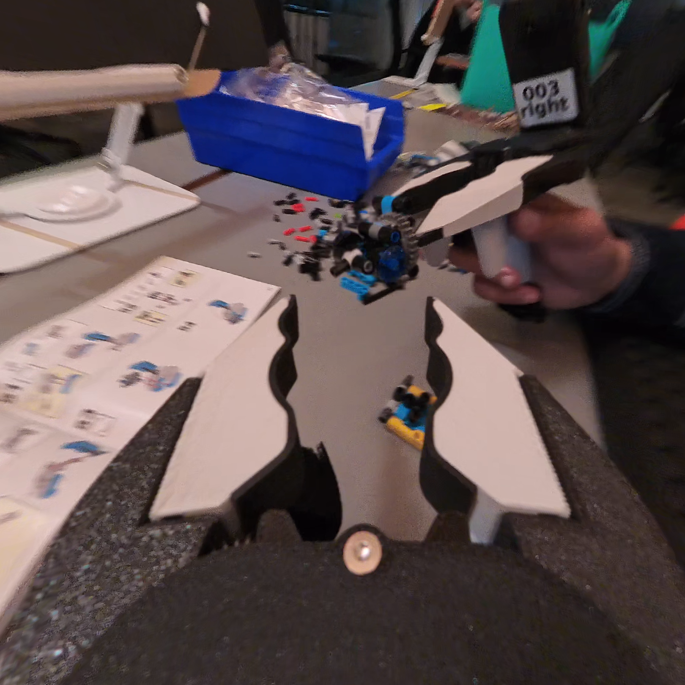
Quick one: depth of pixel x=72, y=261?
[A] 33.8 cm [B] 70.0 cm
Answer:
[A]
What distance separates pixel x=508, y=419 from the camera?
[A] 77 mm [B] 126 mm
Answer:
[A]
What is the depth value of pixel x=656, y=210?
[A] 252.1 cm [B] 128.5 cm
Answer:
[A]
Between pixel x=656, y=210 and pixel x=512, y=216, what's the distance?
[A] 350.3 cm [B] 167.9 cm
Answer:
[A]
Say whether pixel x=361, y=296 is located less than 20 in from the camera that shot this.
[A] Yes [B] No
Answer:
[A]
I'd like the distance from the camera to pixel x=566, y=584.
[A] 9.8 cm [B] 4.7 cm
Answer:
[B]
